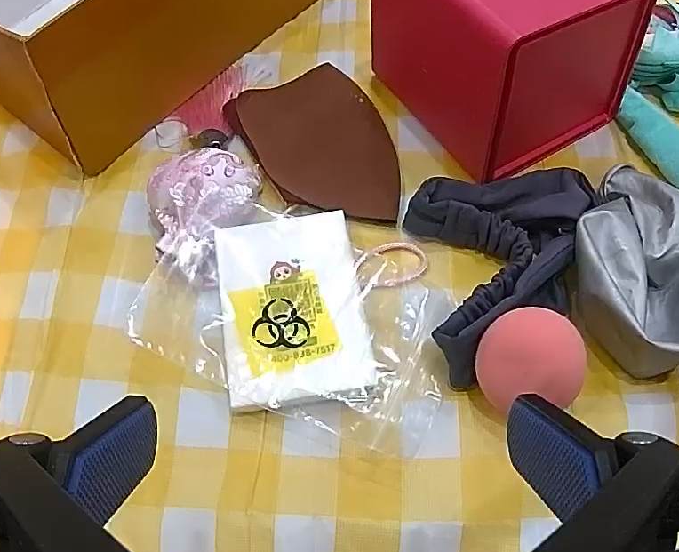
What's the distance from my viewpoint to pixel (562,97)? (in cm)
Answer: 33.8
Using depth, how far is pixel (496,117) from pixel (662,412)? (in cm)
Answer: 16.7
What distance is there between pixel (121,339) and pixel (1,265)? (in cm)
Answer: 9.8
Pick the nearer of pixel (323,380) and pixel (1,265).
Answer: pixel (323,380)
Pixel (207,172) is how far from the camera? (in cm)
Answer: 34.5
